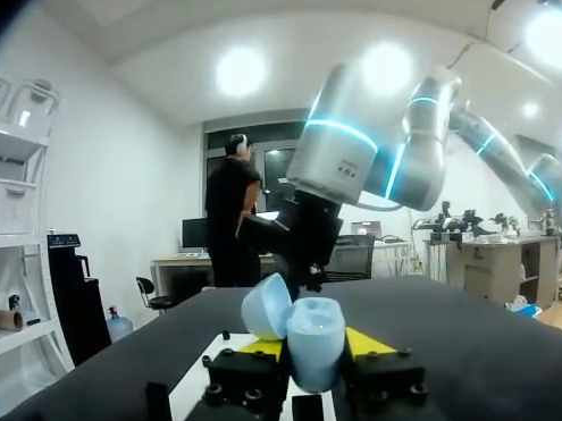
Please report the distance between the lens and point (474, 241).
Roughly 1.38 meters.
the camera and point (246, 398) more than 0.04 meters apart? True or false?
True.
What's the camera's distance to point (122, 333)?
Roughly 1.22 meters.
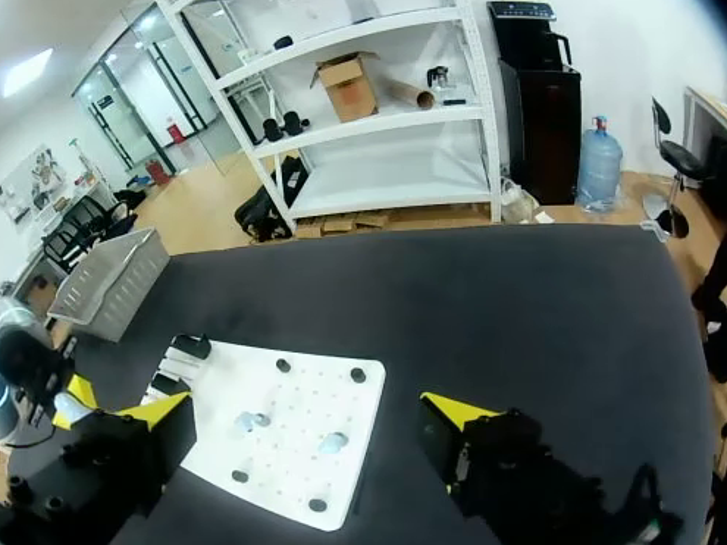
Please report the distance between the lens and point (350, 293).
Roughly 0.35 meters.
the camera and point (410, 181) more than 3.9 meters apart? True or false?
False.
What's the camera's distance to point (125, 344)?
Roughly 0.40 meters.
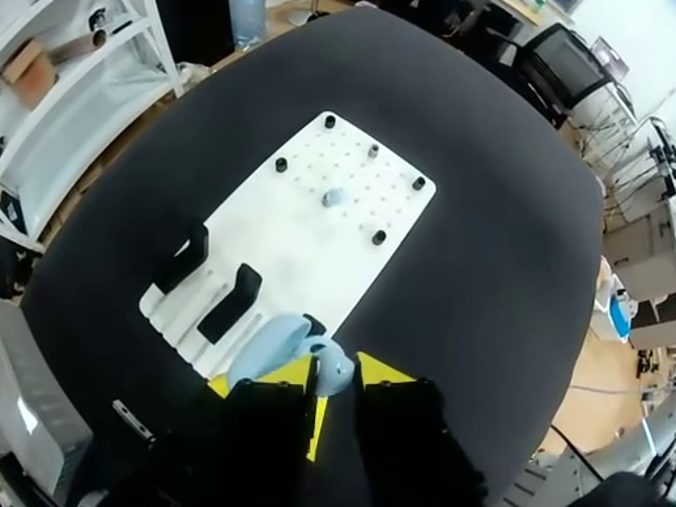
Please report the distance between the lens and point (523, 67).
Roughly 0.93 meters.
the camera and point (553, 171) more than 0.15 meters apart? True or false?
True.
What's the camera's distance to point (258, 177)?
Roughly 0.26 meters.
